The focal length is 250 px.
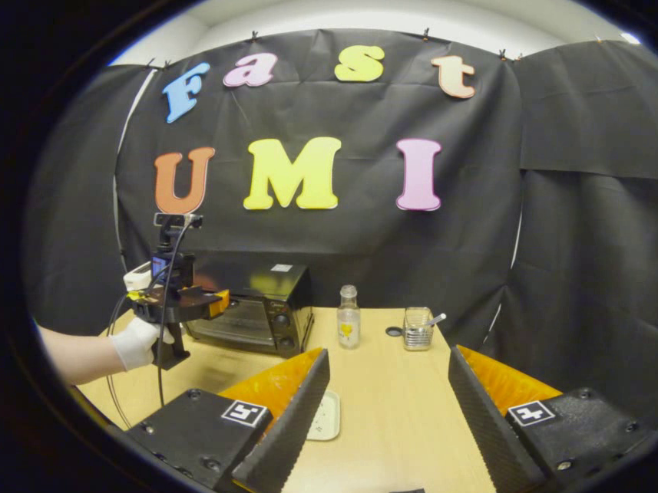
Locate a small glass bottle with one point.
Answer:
(348, 317)

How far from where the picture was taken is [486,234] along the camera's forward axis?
838 mm

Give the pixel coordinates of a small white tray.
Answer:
(325, 416)

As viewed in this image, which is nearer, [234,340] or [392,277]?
[234,340]

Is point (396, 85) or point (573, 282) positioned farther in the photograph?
point (396, 85)

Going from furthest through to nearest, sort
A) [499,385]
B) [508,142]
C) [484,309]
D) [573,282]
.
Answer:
[484,309]
[508,142]
[573,282]
[499,385]

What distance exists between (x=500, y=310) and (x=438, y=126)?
95.0 cm

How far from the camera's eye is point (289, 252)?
36.61 inches

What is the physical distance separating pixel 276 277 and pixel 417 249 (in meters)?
0.543

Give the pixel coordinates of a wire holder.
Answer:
(418, 328)

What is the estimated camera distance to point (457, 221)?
0.844 metres

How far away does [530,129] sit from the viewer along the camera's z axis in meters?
0.662

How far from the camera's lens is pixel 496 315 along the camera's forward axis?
35.17 inches

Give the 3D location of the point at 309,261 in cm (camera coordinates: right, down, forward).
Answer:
(-7.4, 6.2, 93.2)

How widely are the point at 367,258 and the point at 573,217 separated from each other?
0.771 metres

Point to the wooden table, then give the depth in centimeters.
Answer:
(385, 405), 37.9 centimeters

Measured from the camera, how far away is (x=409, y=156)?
2.682ft

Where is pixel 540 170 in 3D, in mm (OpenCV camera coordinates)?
(789, -362, 643)

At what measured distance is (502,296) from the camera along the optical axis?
0.876 meters

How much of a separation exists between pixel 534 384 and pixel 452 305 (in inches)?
38.34

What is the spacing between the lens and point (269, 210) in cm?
90.4
